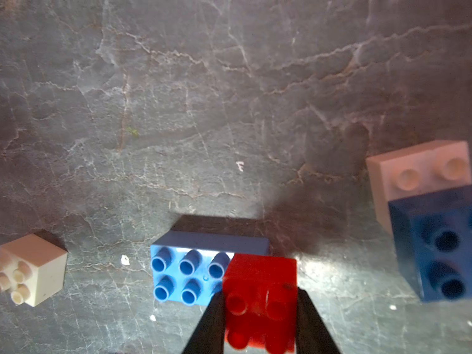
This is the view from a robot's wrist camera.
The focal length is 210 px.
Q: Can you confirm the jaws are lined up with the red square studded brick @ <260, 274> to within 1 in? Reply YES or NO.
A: YES
